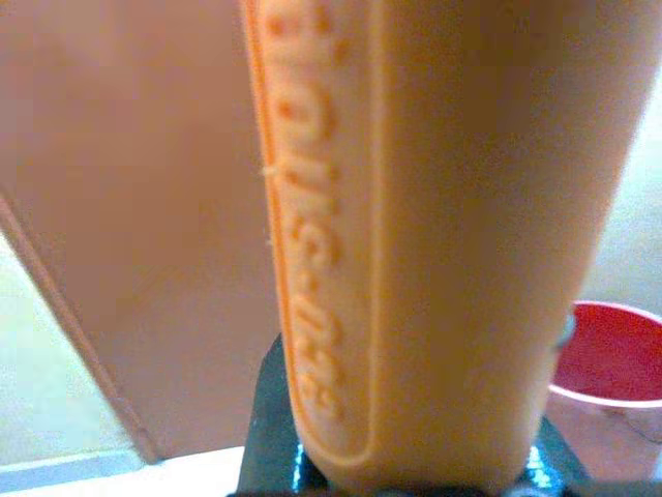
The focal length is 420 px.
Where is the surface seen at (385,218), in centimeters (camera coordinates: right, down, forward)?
(0.6, -0.4, 5.1)

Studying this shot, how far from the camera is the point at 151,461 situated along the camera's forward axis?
1077mm

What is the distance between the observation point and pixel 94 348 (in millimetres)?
903

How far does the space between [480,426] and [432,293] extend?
0.023m

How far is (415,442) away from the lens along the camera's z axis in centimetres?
6.3

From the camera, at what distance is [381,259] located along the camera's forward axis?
0.054 meters

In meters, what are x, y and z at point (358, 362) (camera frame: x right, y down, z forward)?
(0.003, 0.017, 0.061)

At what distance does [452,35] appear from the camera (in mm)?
41

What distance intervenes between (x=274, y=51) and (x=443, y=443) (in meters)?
0.059

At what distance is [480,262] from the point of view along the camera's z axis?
2.01 inches

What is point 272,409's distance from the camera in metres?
0.075

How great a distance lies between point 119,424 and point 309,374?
1.186 m

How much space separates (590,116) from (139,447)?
4.069 ft

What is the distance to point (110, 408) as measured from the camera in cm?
100.8

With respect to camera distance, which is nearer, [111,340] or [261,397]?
[261,397]

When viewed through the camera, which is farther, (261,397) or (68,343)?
(68,343)

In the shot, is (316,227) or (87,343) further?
(87,343)

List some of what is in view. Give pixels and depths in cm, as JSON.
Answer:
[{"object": "orange plastic broom handle", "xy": [434, 228], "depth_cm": 5.0}]
